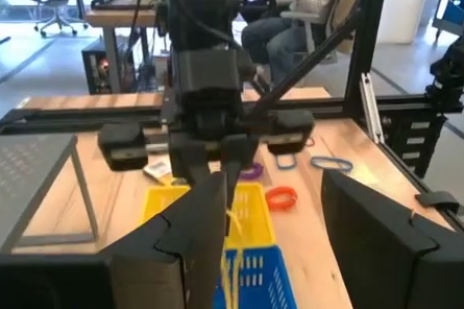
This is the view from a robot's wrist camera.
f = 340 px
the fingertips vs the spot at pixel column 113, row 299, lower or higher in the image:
Higher.
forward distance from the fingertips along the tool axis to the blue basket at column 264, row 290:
0.192 m.
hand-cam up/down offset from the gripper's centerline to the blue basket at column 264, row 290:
Down 0.243 m.
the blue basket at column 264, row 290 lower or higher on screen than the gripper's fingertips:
Lower.
